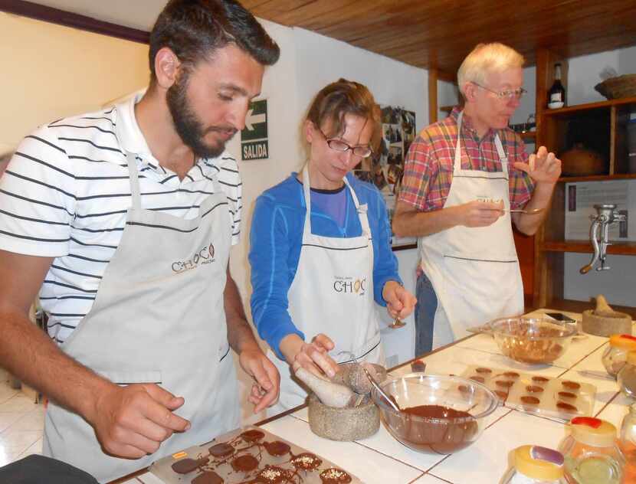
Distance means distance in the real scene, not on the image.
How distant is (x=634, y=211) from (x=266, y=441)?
9.95ft

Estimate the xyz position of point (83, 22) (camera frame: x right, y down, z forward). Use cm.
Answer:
(-102, -96, 216)

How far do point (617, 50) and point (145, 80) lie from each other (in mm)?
3227

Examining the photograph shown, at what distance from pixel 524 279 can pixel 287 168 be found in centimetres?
172

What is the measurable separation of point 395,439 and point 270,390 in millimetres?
298

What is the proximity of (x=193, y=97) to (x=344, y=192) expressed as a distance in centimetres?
70

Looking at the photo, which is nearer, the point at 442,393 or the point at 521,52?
the point at 442,393

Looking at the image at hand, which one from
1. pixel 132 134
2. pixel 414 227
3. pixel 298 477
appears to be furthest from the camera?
pixel 414 227

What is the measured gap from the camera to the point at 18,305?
2.86 feet

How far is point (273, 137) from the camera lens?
2.62 m

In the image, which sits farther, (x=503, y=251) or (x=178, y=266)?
(x=503, y=251)

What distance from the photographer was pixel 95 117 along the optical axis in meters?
1.02

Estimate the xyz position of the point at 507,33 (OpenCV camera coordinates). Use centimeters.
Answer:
(104, -115, 272)

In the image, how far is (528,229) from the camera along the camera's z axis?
208cm

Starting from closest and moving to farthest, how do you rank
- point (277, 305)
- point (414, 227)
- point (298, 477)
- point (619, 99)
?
point (298, 477) → point (277, 305) → point (414, 227) → point (619, 99)

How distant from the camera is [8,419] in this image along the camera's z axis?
332cm

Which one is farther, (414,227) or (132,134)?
(414,227)

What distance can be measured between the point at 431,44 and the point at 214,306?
2.32m

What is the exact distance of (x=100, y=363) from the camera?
96 cm

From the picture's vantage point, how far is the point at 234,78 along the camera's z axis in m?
0.99

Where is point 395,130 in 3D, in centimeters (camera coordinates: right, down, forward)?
(50, -72, 318)

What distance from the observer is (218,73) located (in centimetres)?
98

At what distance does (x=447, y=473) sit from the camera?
0.81 metres
